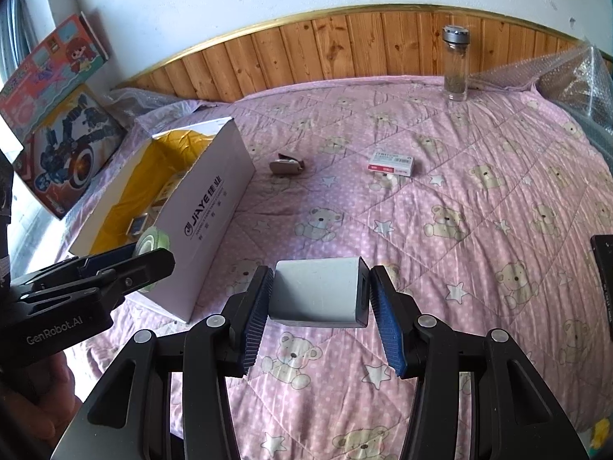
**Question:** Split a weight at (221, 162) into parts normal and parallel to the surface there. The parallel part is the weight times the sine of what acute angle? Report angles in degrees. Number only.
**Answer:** 89

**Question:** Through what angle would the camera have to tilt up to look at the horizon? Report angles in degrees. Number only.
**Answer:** 51

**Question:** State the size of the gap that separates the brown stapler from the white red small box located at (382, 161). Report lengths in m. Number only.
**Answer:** 0.110

